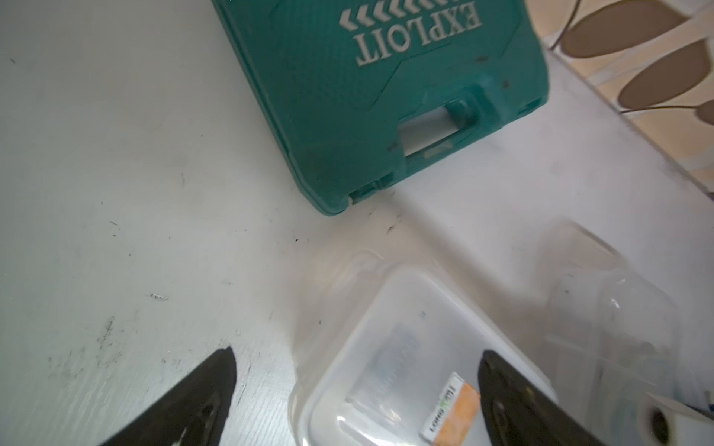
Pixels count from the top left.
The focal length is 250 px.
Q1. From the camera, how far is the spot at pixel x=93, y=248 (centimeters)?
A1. 16.2

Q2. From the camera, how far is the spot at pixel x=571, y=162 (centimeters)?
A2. 31.1

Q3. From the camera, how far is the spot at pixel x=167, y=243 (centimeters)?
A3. 17.4

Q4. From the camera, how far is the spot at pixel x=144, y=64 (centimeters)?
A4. 17.4

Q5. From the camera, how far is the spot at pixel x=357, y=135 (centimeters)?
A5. 16.4

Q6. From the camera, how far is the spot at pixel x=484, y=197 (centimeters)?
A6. 26.4

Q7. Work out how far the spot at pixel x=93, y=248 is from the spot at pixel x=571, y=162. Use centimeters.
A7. 47.2

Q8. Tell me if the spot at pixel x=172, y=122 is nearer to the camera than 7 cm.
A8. no

